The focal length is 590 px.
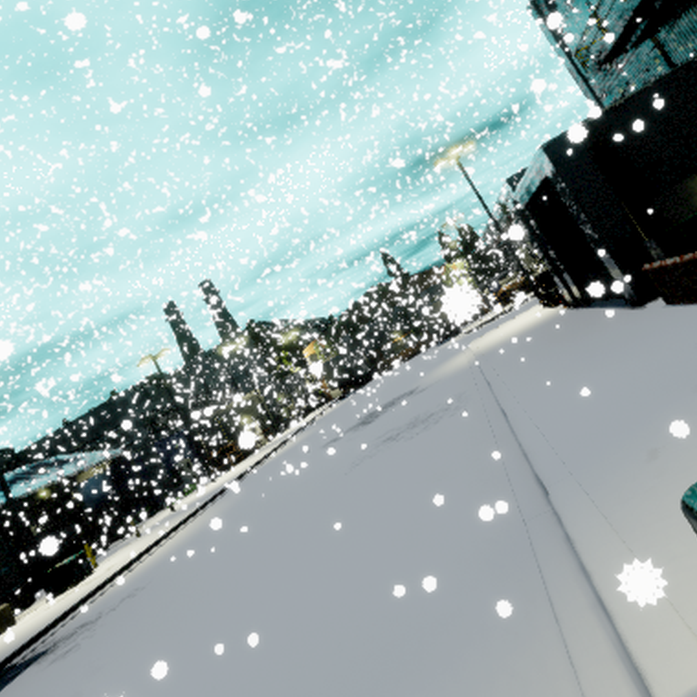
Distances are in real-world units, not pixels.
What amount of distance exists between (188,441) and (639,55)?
1963 inches

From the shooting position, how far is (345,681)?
241 inches

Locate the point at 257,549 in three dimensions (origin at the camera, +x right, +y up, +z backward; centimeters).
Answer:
(-206, -444, -1435)

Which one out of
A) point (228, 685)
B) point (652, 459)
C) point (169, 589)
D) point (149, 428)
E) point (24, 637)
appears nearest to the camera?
point (652, 459)

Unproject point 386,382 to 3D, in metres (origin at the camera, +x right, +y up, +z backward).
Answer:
(3.19, -2.53, -50.46)

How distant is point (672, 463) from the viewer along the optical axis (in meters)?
5.73

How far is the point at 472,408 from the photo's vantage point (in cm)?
1625

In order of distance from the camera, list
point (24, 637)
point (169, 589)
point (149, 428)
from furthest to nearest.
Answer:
point (149, 428) → point (24, 637) → point (169, 589)

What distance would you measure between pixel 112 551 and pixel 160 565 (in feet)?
58.0

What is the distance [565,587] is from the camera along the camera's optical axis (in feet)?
17.1

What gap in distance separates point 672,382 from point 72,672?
1259 cm

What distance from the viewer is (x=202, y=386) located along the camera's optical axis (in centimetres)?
6728

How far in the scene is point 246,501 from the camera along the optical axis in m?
24.3

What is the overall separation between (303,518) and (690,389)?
32.2 ft

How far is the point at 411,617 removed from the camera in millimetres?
6575

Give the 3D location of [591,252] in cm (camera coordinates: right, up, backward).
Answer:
(775, 313, -1826)

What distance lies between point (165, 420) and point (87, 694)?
48.0m

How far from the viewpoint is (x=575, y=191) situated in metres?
14.9

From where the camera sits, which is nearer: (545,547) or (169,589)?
(545,547)

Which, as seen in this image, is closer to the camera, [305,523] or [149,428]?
[305,523]

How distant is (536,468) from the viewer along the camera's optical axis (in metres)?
7.72

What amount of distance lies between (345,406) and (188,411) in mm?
18014
